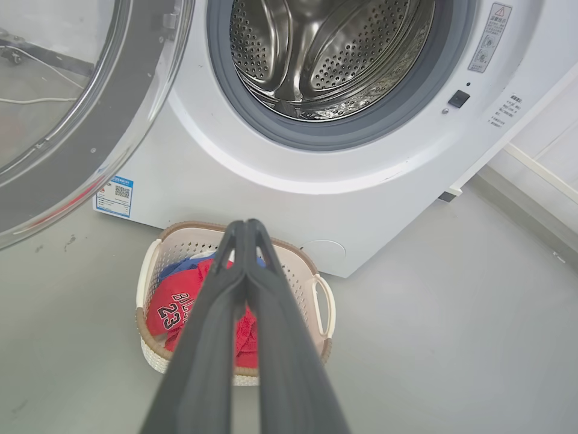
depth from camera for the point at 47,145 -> Approx. 24.3 cm
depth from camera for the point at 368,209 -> Approx. 58.6 cm
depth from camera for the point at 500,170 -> Approx. 185.3 cm
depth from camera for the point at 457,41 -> Approx. 39.7 cm
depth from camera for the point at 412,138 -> Approx. 49.9 cm
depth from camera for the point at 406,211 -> Approx. 59.2 cm
